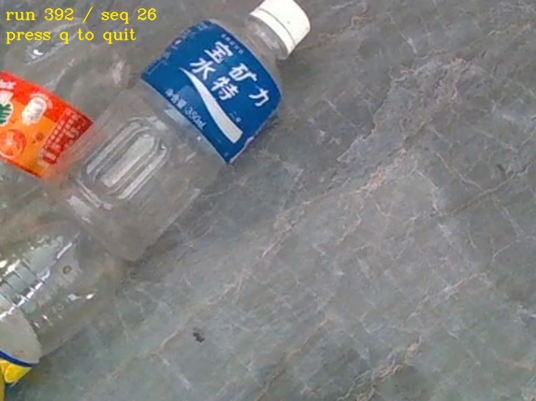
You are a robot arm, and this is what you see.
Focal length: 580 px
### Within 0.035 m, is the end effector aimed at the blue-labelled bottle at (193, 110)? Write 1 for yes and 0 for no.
0

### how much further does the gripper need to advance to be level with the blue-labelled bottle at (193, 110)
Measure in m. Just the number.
0.192

